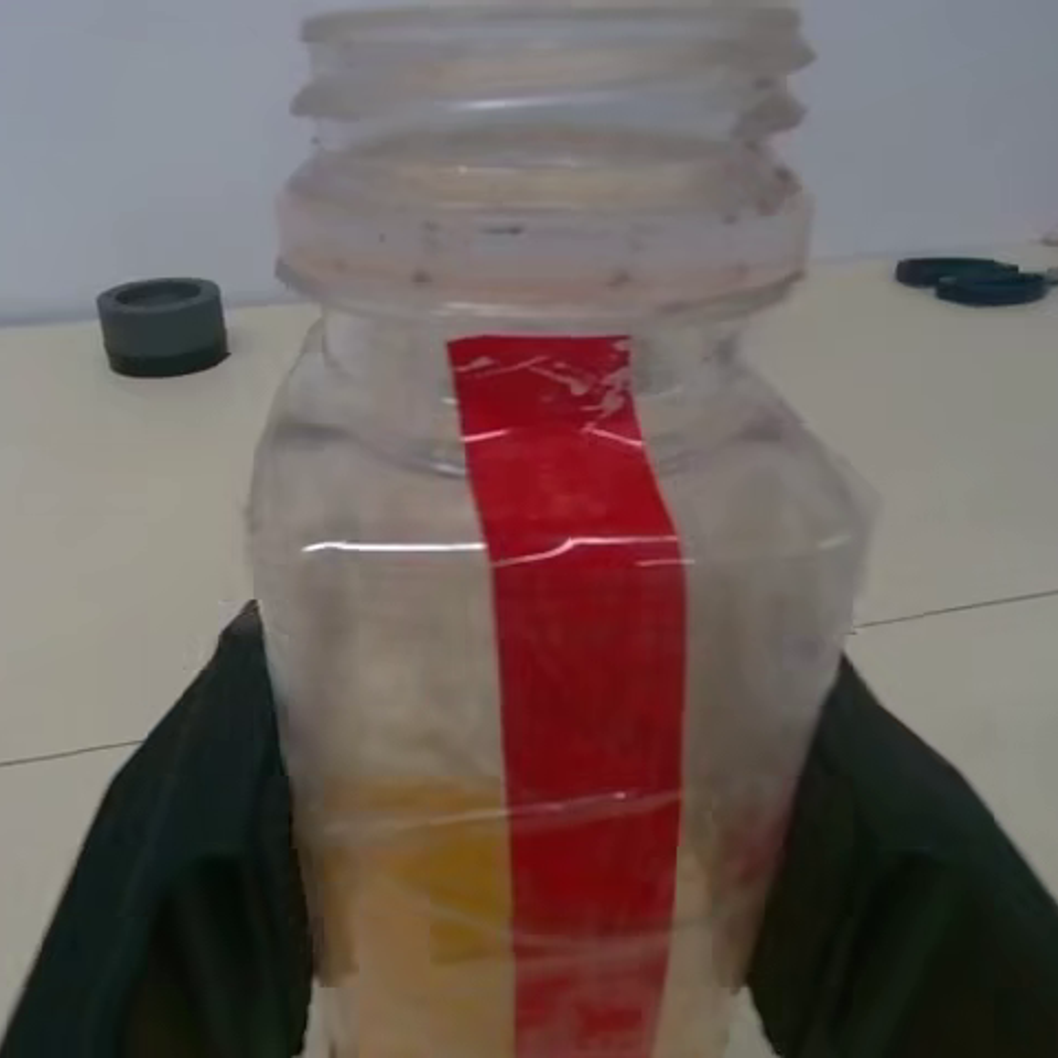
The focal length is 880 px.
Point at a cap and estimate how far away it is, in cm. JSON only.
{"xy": [162, 325], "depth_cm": 42.4}
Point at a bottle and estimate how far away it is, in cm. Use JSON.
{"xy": [558, 552], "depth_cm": 5.9}
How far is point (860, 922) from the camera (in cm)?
6.2
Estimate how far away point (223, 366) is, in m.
0.45
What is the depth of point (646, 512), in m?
0.06
